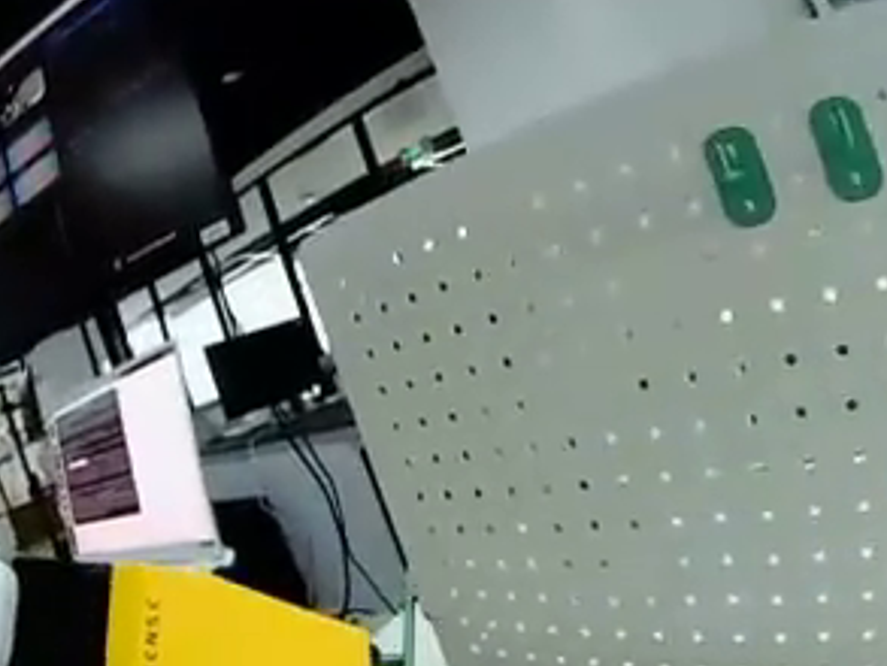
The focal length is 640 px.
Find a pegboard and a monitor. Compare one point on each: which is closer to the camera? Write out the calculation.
Pegboard: pixel (870, 488), depth ≈ 24.2 cm
Monitor: pixel (264, 367), depth ≈ 295.4 cm
Comparison: 24.2 < 295.4
Closer: pegboard
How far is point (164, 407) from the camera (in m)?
0.684
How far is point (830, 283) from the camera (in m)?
0.229
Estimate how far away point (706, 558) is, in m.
0.312
